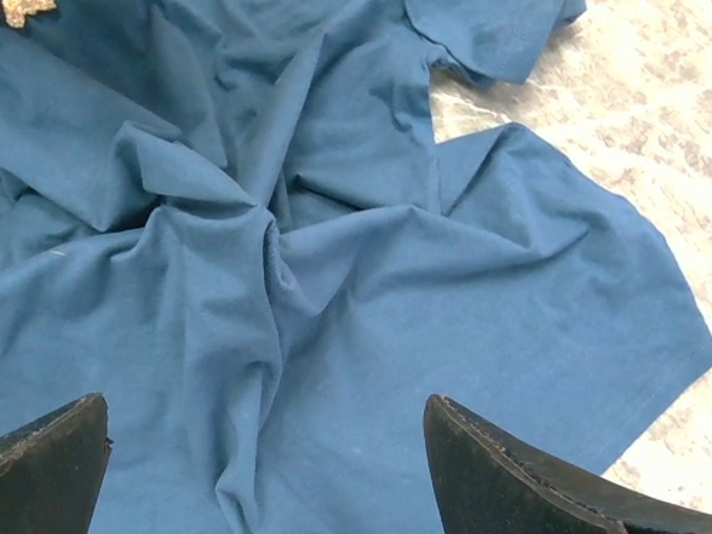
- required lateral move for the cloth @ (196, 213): Left.
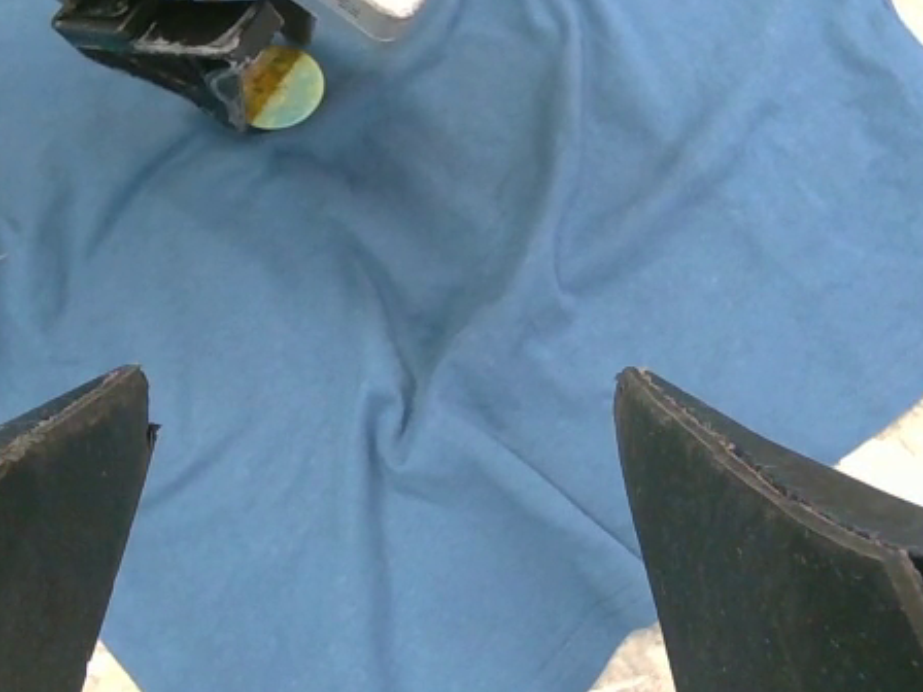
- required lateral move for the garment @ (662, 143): Right.
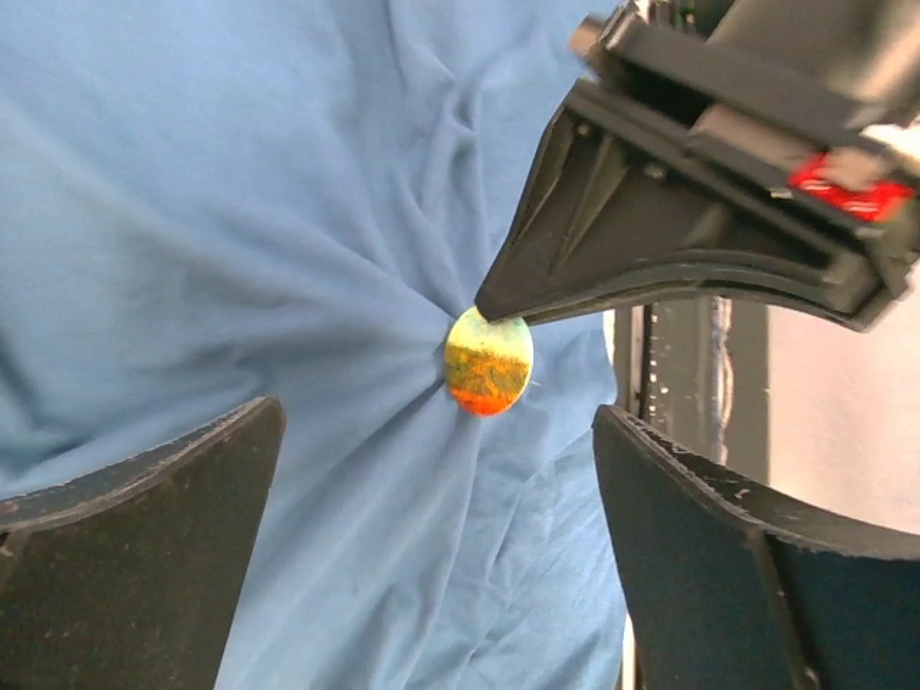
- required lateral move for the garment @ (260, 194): Left.
